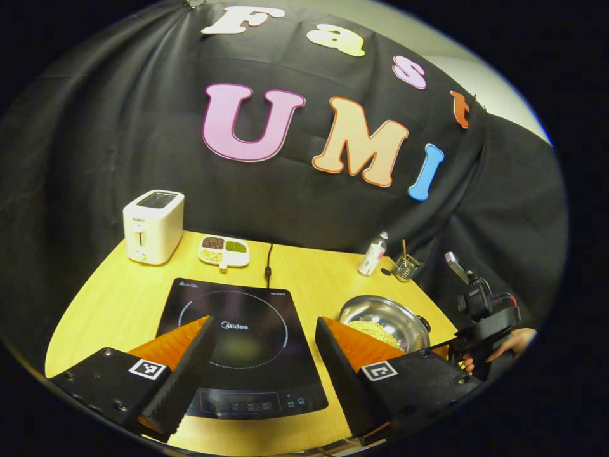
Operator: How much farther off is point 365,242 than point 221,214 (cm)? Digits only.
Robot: 19.3
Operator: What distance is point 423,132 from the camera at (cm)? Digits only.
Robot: 62.9
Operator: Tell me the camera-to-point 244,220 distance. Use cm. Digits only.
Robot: 69.4
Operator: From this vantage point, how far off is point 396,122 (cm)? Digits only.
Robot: 59.0
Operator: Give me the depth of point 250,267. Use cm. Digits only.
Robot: 57.5
